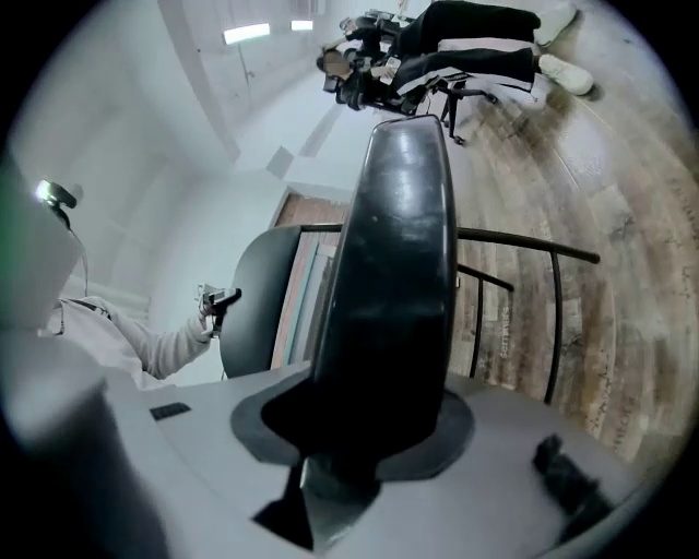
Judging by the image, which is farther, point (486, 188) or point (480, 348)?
point (486, 188)

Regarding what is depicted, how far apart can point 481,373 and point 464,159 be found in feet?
3.929

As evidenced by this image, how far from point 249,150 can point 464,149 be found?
85.26 inches

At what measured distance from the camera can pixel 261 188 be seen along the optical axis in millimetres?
1580

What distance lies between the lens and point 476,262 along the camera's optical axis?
66.0 centimetres

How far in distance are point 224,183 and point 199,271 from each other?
44.39 inches

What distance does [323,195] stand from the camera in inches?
67.13

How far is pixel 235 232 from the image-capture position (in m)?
1.437

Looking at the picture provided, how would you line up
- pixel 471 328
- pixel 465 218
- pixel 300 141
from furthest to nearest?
pixel 300 141
pixel 465 218
pixel 471 328

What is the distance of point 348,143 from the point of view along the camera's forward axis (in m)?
2.029

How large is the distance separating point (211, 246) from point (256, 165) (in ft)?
3.177

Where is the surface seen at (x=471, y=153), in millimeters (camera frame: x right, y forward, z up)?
(727, 733, 768)

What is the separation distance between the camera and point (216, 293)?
0.386 metres

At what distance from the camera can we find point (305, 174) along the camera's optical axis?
5.203ft

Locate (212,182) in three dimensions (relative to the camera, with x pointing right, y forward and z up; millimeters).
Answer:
(-1801, 1568, 1236)

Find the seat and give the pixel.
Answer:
(393, 274)

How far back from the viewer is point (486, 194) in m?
0.620

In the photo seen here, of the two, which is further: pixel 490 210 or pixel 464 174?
pixel 464 174
